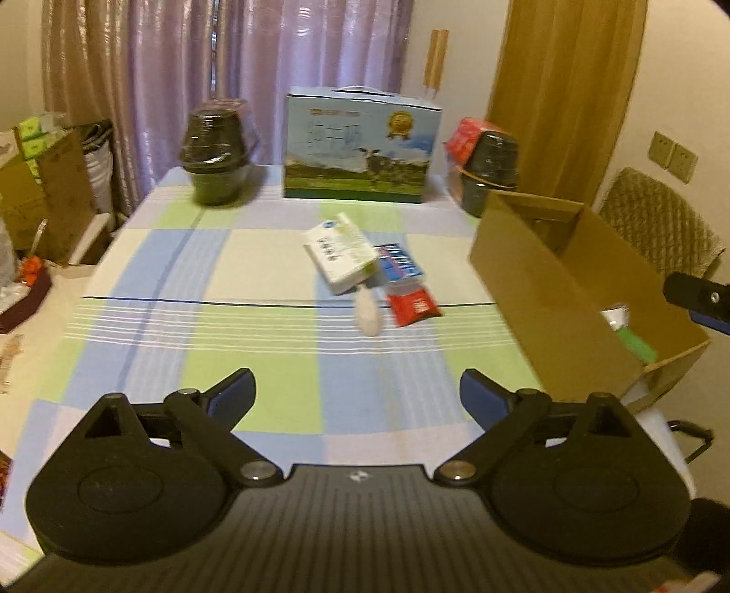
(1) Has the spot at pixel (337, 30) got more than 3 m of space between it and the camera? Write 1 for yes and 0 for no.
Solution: 0
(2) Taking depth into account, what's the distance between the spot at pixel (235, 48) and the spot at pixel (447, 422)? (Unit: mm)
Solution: 1502 mm
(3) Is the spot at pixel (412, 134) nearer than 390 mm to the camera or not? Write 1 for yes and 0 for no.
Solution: 0
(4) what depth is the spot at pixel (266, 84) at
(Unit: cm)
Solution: 123.8 cm
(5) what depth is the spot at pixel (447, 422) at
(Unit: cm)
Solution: 31.0 cm
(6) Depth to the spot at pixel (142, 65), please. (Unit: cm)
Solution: 101.3 cm
